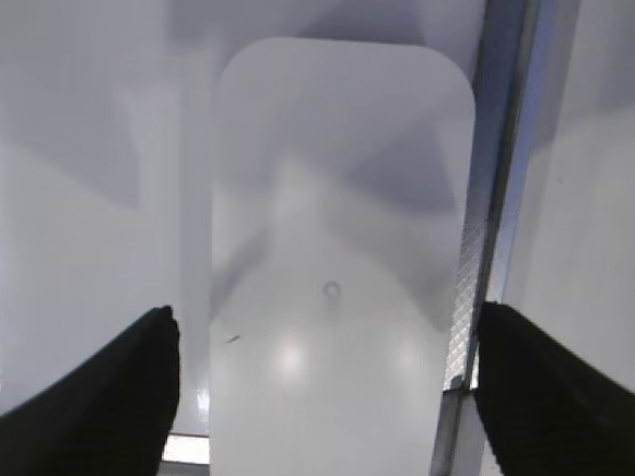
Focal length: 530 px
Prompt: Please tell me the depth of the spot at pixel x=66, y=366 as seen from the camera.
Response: about 183 millimeters

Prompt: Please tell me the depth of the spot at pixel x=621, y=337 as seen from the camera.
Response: about 180 millimeters

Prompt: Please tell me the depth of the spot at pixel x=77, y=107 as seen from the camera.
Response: about 160 millimeters

